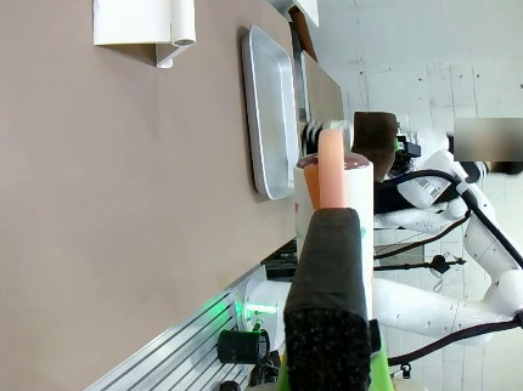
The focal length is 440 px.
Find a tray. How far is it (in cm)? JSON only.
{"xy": [266, 62], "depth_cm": 97.2}
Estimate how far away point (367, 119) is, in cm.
96.6
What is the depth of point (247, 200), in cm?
82.3
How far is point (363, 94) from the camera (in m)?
3.781
